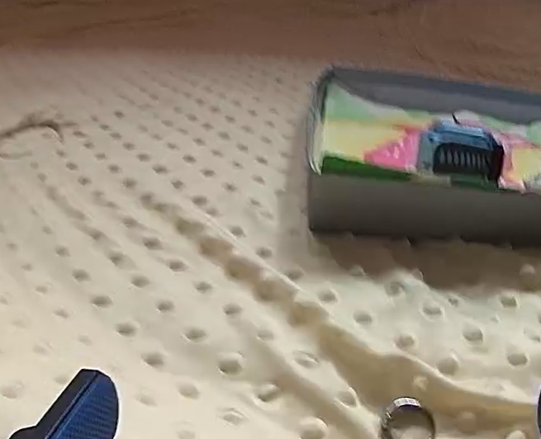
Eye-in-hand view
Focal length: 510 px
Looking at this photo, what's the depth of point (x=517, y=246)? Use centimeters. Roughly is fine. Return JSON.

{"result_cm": 26}

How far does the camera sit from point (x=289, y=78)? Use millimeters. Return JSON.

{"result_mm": 506}

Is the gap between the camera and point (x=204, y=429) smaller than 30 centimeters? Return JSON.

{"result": true}

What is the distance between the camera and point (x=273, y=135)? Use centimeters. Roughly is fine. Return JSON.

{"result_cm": 37}

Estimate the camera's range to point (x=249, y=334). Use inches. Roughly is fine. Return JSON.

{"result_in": 8}

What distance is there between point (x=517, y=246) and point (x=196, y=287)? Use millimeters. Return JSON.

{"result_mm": 172}

